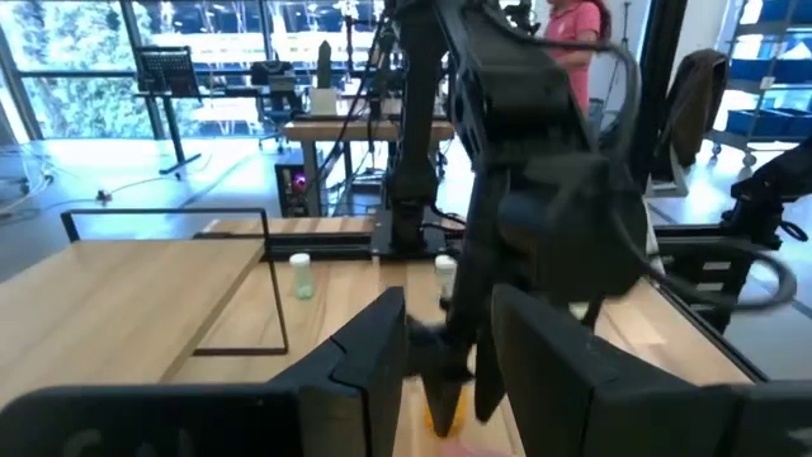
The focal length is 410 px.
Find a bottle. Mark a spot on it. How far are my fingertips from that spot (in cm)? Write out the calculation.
Where the fingertips would meet: pixel (448, 304), depth ≈ 11.0 cm
Bottle: pixel (300, 259), depth ≈ 57.0 cm
Ahead = object depth - fingertip depth = 57.0 - 11.0 = 46.0 cm
Right of the fingertips ≈ -16.3 cm
Down from the fingertips ≈ 1.9 cm
Total distance = √(ahead² + right² + down²) = √(46.0² + (-16.3)² + 1.9²) = 48.8 cm
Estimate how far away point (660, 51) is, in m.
0.574
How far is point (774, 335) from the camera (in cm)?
178.8
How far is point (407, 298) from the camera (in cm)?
58.5
